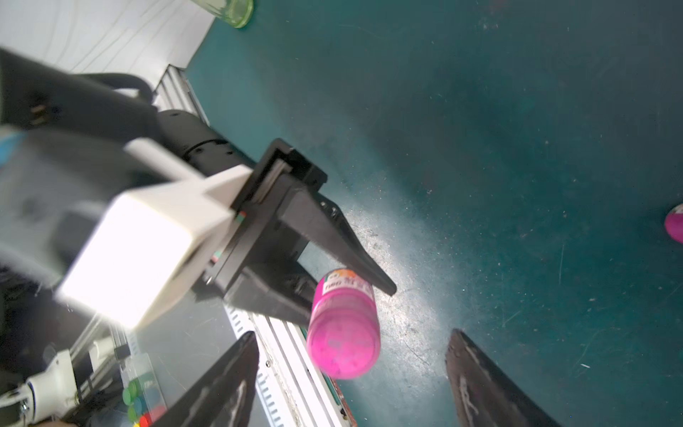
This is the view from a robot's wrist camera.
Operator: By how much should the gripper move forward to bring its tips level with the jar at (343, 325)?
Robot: about 11 millimetres
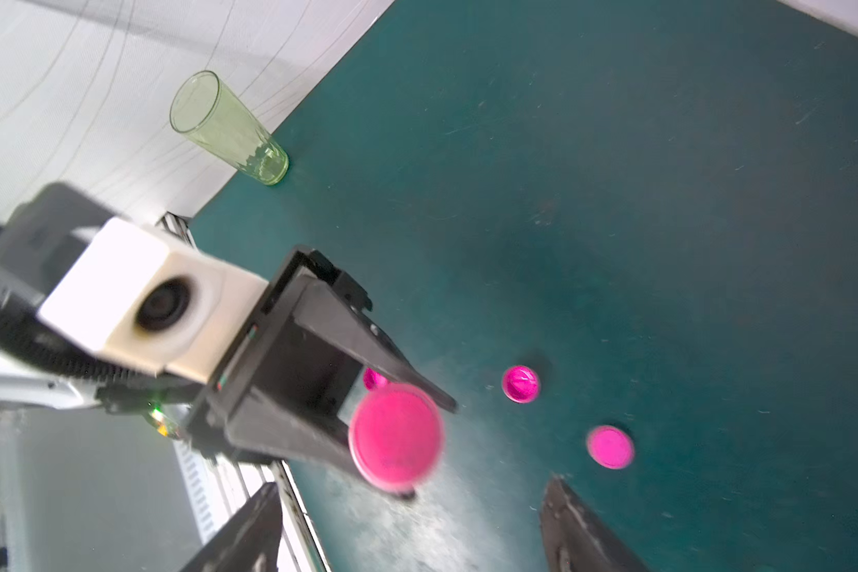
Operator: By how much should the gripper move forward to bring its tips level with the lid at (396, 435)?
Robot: about 23 millimetres
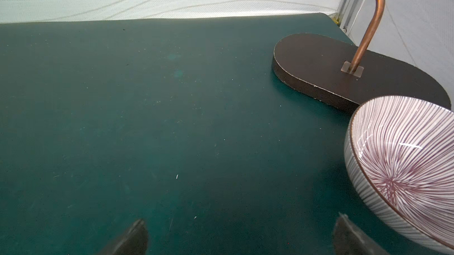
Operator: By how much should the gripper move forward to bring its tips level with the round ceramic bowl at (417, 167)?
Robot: about 75 millimetres
